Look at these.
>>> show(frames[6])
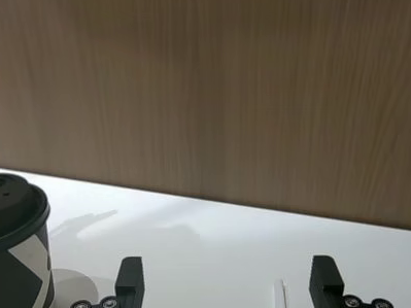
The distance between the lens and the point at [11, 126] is 0.525 m.
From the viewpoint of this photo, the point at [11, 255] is 0.253 m away.
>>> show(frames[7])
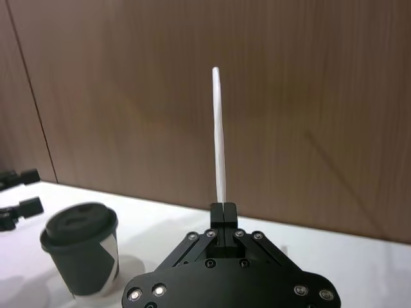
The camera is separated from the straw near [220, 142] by 0.195 m.
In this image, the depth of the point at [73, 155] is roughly 0.615 m.
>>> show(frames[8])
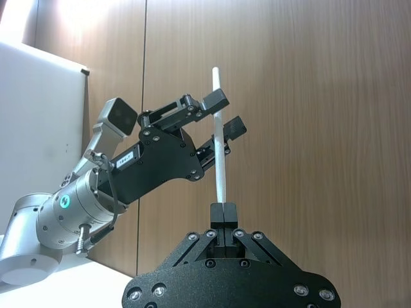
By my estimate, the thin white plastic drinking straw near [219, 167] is 0.189 m from the camera.
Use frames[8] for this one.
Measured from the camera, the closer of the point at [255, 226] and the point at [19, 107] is the point at [255, 226].
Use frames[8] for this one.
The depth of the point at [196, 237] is 0.148 m.
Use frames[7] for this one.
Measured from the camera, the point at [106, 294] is 0.305 m away.
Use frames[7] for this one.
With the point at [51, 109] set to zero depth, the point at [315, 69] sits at -0.231 m.
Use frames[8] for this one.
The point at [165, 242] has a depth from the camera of 0.615 m.
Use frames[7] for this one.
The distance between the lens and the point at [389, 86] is 0.324 m.
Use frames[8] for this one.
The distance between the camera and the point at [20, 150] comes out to 0.734 m.
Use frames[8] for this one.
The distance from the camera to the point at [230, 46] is 0.540 m.
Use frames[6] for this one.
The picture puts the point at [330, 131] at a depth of 0.398 m.
